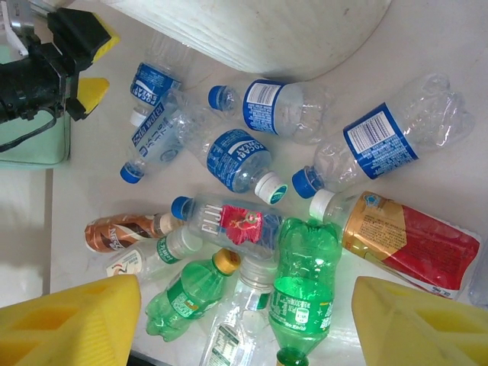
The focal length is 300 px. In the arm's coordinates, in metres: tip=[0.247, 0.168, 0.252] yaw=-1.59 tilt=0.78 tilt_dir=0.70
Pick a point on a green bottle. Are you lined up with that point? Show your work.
Green bottle: at (300, 310)
Going straight down, the gripper lands at: (368, 241)
Error right in the picture ~ -0.060 m
Error up in the picture ~ -0.066 m
Picture right, in the arm's axes = (cos(yaw), sin(yaw)) = (cos(-1.59), sin(-1.59)) = (-0.019, -1.000)
Picture up, in the arm's axes = (-sin(yaw), cos(yaw)) = (1.000, -0.019)
Move = error right * picture right + error up * picture up = -0.060 * (-0.019, -1.000) + (-0.066) * (1.000, -0.019) = (-0.065, 0.061) m
Target = tip + move = (0.247, 0.168) + (-0.065, 0.061) = (0.182, 0.229) m
Length of the move = sqrt((-0.065)**2 + 0.061**2) = 0.089 m
Lined up (within 0.02 m)? 0.089 >= 0.02, so no
